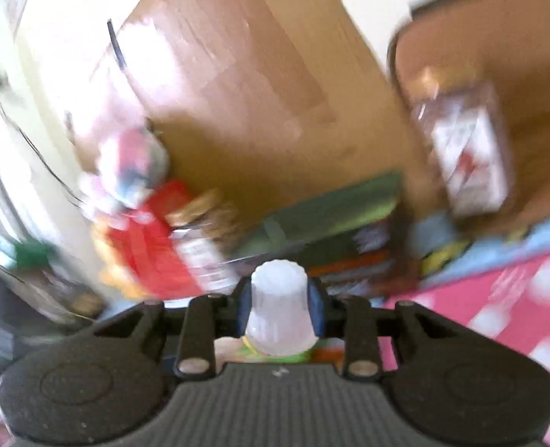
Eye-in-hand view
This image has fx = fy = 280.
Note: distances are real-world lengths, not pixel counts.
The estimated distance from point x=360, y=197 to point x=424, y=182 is 5 inches.
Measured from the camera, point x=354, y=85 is 14 inches away.
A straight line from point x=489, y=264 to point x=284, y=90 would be 13 inches long.
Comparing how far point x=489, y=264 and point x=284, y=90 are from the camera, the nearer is point x=489, y=264.
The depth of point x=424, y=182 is 15 inches.
